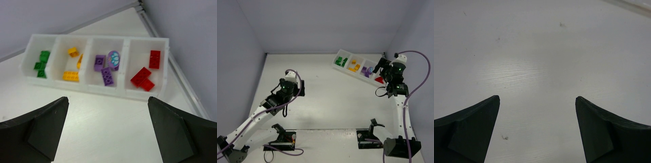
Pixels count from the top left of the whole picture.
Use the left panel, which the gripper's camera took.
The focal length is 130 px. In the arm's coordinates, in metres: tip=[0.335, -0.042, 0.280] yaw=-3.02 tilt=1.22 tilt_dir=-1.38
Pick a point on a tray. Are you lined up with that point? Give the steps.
Tray: at (101, 89)
Where the gripper would land, going straight down: (125, 119)
Gap right in the image ≈ -0.065 m
Gap up in the image ≈ 0.085 m
Image right, in the arm's axes = (cos(yaw), sin(yaw)) = (cos(-3.02), sin(-3.02)) = (-0.993, -0.121)
Image up, in the arm's axes = (-sin(yaw), cos(yaw)) = (0.121, -0.993)
Move = gap right × image right + gap up × image up = -0.065 × (-0.993, -0.121) + 0.085 × (0.121, -0.993) = (0.075, -0.077) m
Goal = tip + move = (0.335, -0.042) + (0.075, -0.077) = (0.410, -0.119) m
Distance to move = √(0.075² + (-0.077)²) = 0.107 m
Lined up (within 0.02 m)? 0.107 ≥ 0.02, so no
